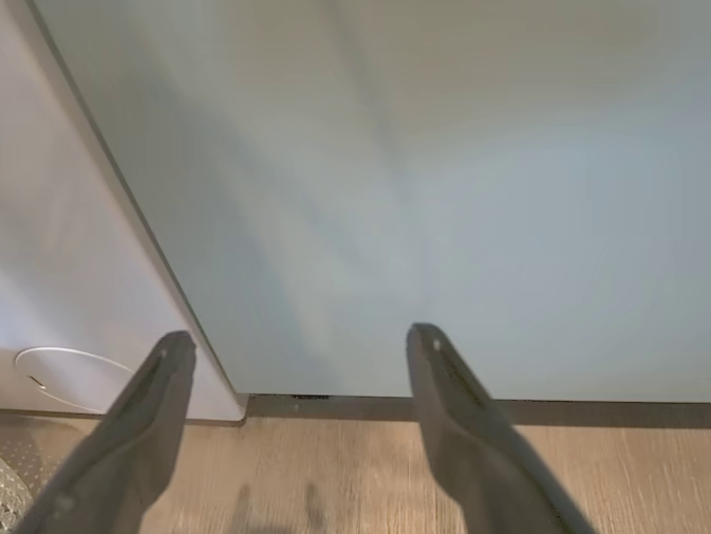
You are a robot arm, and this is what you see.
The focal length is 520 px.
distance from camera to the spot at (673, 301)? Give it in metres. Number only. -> 0.270
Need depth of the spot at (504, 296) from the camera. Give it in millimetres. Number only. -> 267
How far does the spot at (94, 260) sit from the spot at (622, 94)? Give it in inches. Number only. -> 9.3
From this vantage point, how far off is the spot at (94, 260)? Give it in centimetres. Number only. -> 24.7
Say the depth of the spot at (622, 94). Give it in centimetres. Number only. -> 18.3
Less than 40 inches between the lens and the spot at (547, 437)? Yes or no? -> Yes
